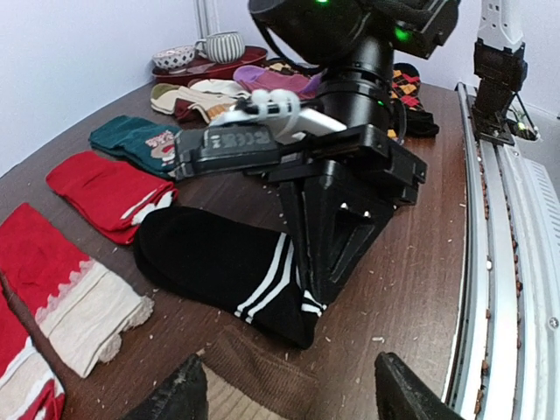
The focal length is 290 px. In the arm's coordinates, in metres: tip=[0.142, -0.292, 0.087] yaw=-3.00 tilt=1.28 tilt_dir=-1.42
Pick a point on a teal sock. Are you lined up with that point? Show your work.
Teal sock: at (140, 140)
Going straight down, the gripper lands at: (295, 408)
Gap right in the picture ≈ -0.205 m
Gap up in the picture ≈ 0.295 m
Picture right, in the arm's axes = (cos(yaw), sin(yaw)) = (cos(-3.00), sin(-3.00)) = (-0.990, -0.141)
Picture up, in the arm's axes = (-sin(yaw), cos(yaw)) = (0.141, -0.990)
Move = gap right · picture right + gap up · picture up = -0.205 · (-0.990, -0.141) + 0.295 · (0.141, -0.990) = (0.245, -0.263) m
New position = tip + move = (0.142, -0.292) + (0.245, -0.263) = (0.387, -0.555) m
Distance to move = √(0.245² + (-0.263)²) = 0.359 m
Lined up (within 0.02 m)? 0.359 ≥ 0.02, so no
